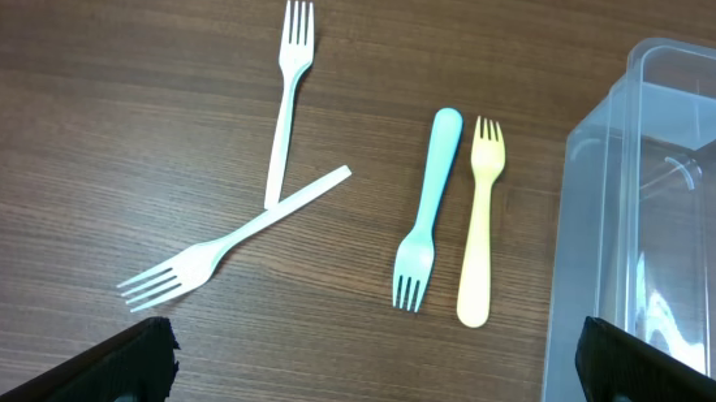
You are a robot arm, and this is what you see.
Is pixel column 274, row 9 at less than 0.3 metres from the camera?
nope

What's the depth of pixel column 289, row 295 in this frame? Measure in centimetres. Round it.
approx. 29 centimetres

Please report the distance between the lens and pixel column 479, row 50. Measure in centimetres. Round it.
approx. 35 centimetres

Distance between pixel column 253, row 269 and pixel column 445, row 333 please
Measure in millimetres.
approx. 137 millimetres

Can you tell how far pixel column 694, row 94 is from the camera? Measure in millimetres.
approx. 266 millimetres

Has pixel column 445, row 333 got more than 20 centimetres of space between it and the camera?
yep

